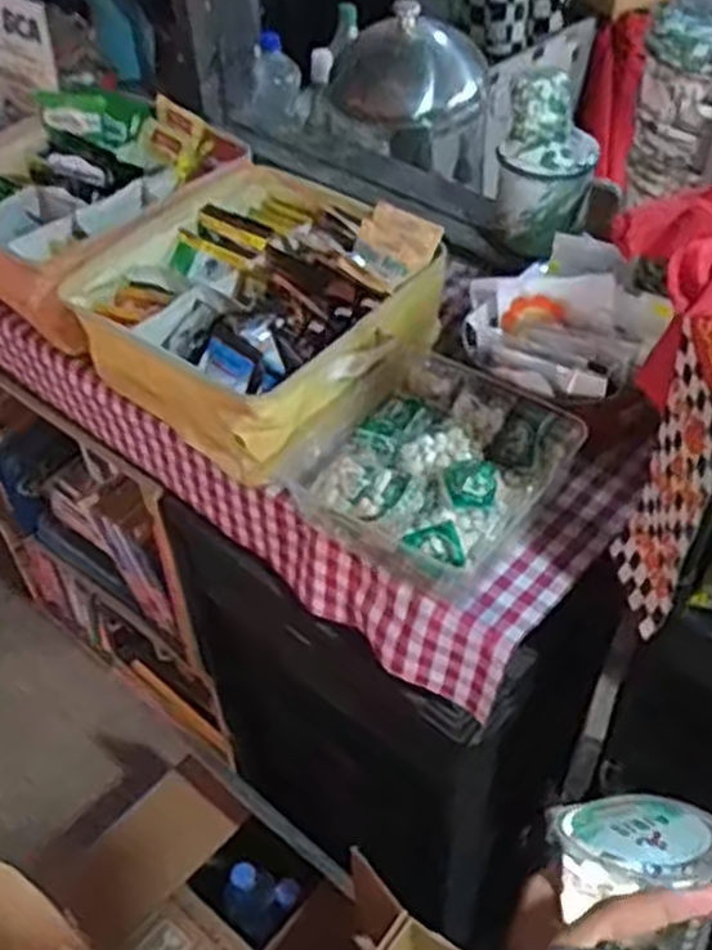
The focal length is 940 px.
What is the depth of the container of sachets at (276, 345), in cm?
93.1
